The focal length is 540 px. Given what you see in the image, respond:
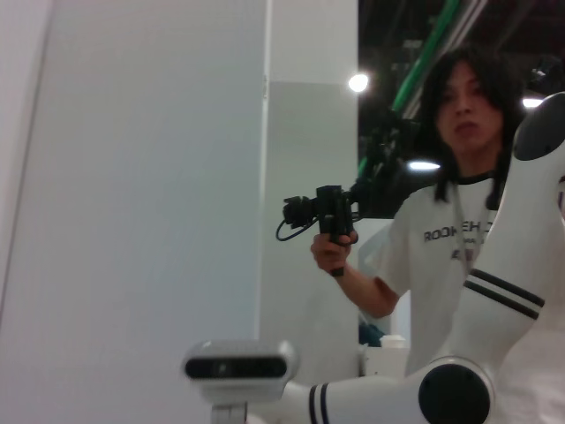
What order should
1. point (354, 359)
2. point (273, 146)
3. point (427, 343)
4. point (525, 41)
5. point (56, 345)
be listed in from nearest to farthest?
point (56, 345), point (427, 343), point (354, 359), point (273, 146), point (525, 41)

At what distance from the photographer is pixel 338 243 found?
107.8 centimetres

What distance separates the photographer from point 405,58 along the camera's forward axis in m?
5.603

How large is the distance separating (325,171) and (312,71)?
439mm

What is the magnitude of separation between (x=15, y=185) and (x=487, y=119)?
912mm

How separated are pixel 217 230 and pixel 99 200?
0.195 m

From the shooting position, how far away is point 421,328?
1.166 meters

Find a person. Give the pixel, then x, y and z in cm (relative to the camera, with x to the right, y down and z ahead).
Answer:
(460, 221), at (39.1, 1.3, 115.2)

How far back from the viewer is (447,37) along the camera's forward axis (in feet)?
13.710

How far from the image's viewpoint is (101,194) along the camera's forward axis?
870 millimetres

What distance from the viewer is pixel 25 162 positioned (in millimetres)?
874

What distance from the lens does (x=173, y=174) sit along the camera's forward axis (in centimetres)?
88.5

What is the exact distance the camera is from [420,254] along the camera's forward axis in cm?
118.5

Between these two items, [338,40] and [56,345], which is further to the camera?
[338,40]

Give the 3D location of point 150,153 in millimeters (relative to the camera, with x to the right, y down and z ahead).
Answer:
(-209, -102, 891)

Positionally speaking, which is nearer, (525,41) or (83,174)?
(83,174)

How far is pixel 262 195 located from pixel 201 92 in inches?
8.21

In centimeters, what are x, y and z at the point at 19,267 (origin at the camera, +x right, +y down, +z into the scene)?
(-39.6, 8.0, 83.7)
